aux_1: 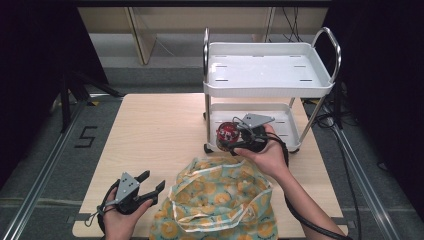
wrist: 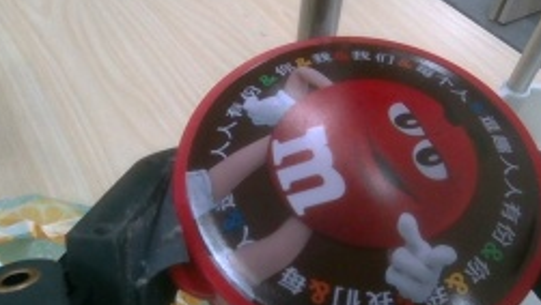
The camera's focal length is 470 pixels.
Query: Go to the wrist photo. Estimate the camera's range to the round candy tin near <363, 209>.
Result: 7.4 cm.
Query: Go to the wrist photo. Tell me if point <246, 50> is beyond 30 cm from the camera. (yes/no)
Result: Yes.
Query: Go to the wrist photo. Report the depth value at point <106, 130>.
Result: 32.9 cm.
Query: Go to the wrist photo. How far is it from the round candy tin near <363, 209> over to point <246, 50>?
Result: 34.1 cm.
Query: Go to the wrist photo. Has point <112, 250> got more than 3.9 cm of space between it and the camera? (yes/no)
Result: Yes.
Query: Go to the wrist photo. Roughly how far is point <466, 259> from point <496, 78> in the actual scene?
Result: 38.4 cm.
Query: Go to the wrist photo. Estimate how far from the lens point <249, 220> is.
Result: 7.4 cm.
